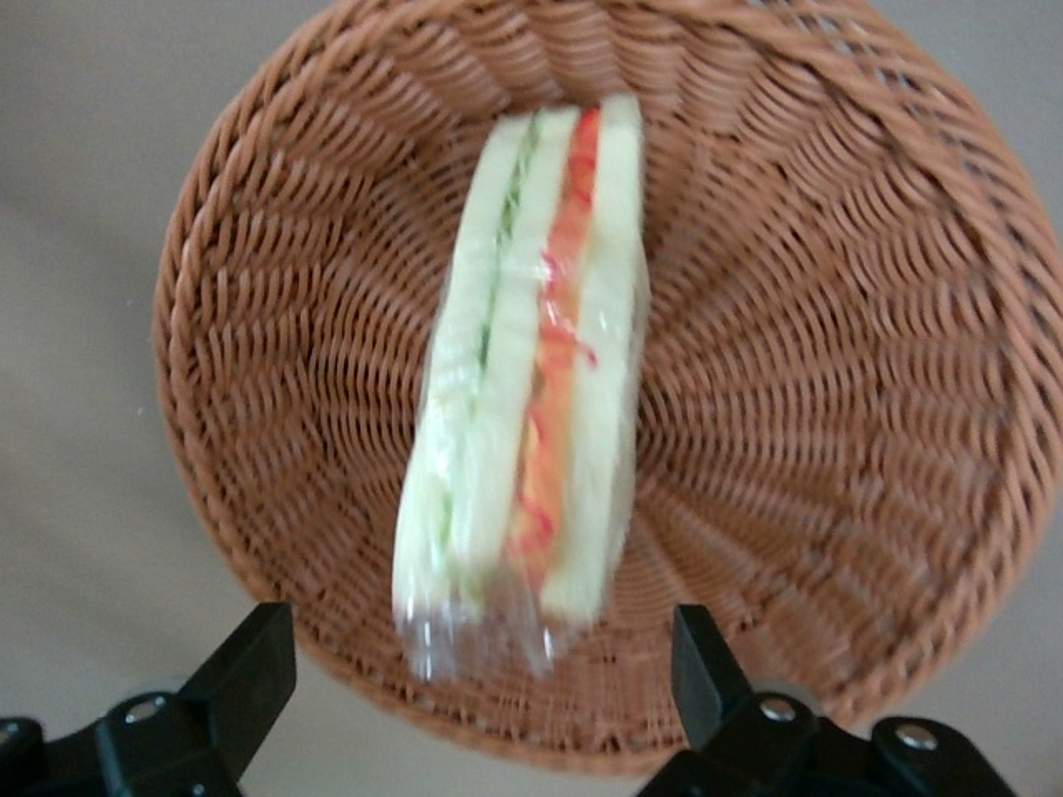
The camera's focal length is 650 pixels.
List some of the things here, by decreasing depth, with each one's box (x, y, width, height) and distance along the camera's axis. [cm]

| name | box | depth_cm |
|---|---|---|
| brown wicker basket | [154, 0, 909, 775] | 23.1 |
| wrapped sandwich | [392, 96, 256, 583] | 14.4 |

